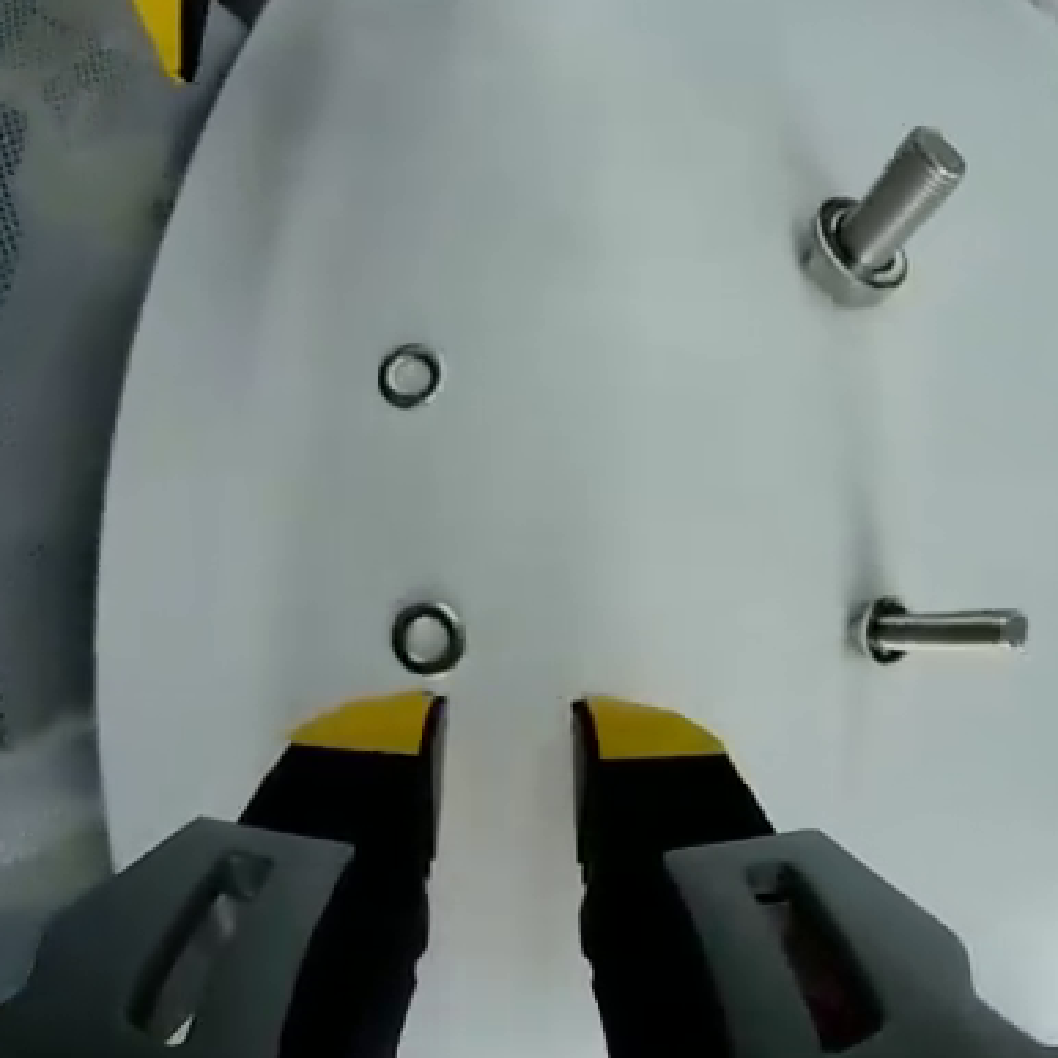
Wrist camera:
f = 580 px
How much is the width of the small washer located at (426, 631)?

I'd put it at 1.9 centimetres.

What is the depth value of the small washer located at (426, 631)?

Maybe 14.4 centimetres.

